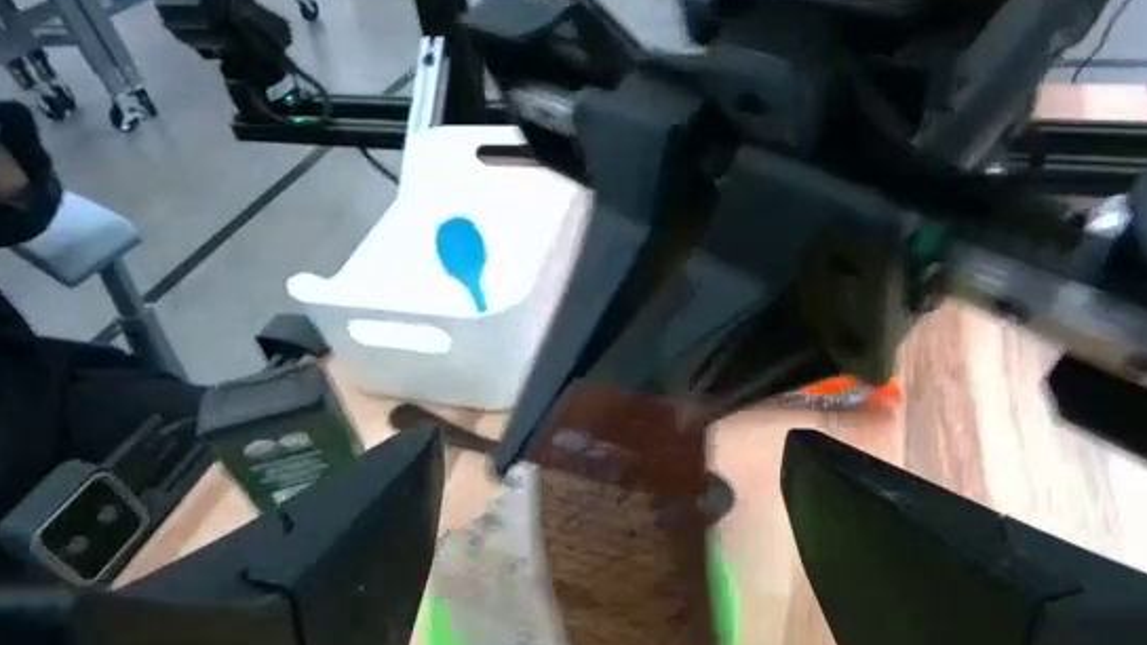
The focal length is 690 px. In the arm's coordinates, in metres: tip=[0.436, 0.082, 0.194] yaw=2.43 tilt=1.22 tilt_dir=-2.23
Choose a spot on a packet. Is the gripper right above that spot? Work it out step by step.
Packet: at (620, 546)
Spot straight below the gripper: (623, 513)
Offset right in the picture ≈ -0.002 m
Offset up in the picture ≈ -0.003 m
Picture right, in the arm's axes = (cos(yaw), sin(yaw)) = (cos(2.43), sin(2.43)) = (-0.757, 0.653)
Picture up, in the arm's axes = (-sin(yaw), cos(yaw)) = (-0.653, -0.757)
Move = offset right × picture right + offset up × picture up = -0.002 × (-0.757, 0.653) + (-0.003) × (-0.653, -0.757) = (0.003, 0.001) m
New position = tip + move = (0.436, 0.082) + (0.003, 0.001) = (0.439, 0.083) m
Distance to move = √(0.003² + 0.001²) = 0.003 m
Lined up (within 0.02 m)? 0.003 < 0.02, so yes
